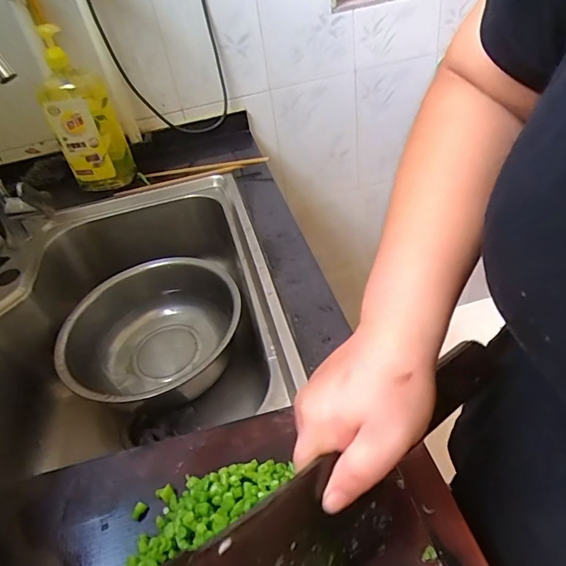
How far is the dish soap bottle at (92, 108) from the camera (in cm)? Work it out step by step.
Edge pixels: (39, 25), (116, 190)
Actual span ≈ 33.6 cm
Span in the image = √((116 - 39)² + (190 - 25)²) = 182 px
Focal length ≈ 430 px
Depth = focal length × actual span / span in the image = 430 × 33.6 / 182 = 79.4 cm
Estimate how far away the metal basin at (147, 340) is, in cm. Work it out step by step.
Edge pixels: (58, 332), (235, 331)
Actual span ≈ 28.6 cm
Span in the image = √((235 - 58)² + (332 - 331)²) = 177 px
Depth = focal length × actual span / span in the image = 430 × 28.6 / 177 = 69.5 cm
